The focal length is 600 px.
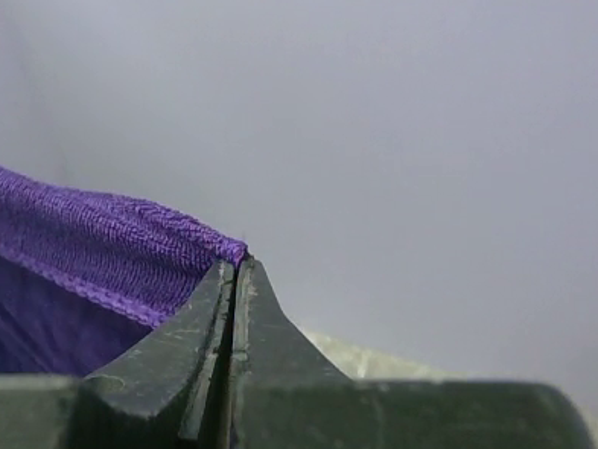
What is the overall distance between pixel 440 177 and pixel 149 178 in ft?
1.591

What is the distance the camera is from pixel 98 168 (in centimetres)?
102.6

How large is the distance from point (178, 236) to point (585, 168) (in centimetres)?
58.8

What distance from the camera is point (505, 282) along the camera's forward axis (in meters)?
0.766

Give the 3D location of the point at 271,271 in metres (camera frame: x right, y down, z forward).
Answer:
(-0.045, 0.075, 0.959)

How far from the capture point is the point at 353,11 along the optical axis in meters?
0.661

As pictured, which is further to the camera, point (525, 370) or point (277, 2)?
point (525, 370)

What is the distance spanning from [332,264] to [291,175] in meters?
0.149

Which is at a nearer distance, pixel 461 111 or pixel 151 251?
pixel 151 251

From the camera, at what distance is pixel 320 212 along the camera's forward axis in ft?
2.774

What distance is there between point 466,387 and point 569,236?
0.721 m

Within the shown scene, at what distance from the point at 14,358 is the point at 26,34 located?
87.9 centimetres

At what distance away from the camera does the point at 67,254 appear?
0.564ft

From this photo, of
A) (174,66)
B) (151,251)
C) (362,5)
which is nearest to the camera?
(151,251)

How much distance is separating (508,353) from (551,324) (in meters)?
0.081

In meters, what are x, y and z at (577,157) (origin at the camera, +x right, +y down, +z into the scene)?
(0.290, -0.070, 0.640)

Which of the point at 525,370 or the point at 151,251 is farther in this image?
the point at 525,370

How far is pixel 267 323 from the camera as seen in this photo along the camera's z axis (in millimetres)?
101

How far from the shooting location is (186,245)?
0.526 ft

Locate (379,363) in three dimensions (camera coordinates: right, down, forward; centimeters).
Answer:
(12.1, 20.9, 92.7)

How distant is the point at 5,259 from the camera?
0.581 ft

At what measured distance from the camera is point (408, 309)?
868 mm

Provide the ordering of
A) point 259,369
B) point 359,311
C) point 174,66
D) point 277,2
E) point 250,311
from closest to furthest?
1. point 259,369
2. point 250,311
3. point 277,2
4. point 174,66
5. point 359,311
